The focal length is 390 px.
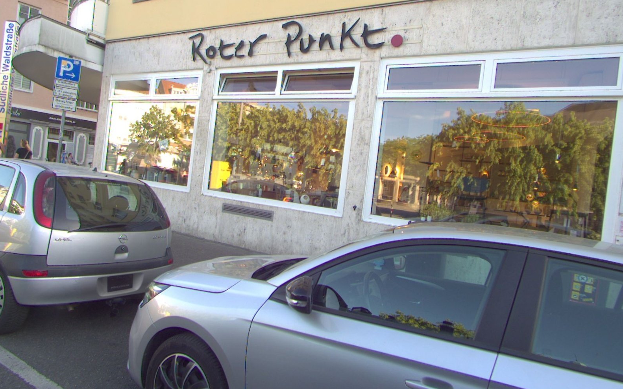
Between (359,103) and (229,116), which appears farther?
(229,116)

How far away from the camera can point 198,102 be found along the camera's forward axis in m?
8.33

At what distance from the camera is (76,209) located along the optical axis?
367 centimetres

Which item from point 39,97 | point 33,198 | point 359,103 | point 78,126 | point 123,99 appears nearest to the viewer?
point 33,198

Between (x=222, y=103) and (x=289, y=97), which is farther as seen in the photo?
(x=222, y=103)

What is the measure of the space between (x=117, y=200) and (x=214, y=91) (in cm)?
493

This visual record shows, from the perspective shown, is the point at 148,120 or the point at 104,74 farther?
the point at 148,120

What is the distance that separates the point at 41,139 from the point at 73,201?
82.4 ft

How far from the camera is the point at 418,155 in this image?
11442mm

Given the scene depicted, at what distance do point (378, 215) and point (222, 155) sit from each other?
12.6 ft

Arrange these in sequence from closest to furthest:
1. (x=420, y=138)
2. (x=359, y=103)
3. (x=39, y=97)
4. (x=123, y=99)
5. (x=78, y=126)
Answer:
(x=359, y=103)
(x=123, y=99)
(x=420, y=138)
(x=39, y=97)
(x=78, y=126)

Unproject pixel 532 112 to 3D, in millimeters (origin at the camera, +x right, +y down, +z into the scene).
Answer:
(3476, -1242, 6275)

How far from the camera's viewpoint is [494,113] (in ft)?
21.4

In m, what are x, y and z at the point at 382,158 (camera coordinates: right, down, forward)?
(1.18, -0.58, 6.52)

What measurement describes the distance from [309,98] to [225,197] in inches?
102

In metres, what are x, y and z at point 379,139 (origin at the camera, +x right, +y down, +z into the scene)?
(1.10, -0.87, 6.37)

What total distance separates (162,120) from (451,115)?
8.04 metres

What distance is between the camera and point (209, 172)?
815cm

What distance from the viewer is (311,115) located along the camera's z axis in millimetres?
14646

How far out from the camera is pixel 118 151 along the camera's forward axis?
33.3ft

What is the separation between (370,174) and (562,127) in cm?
851

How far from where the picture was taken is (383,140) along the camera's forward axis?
6715mm

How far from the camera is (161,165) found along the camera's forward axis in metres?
9.01
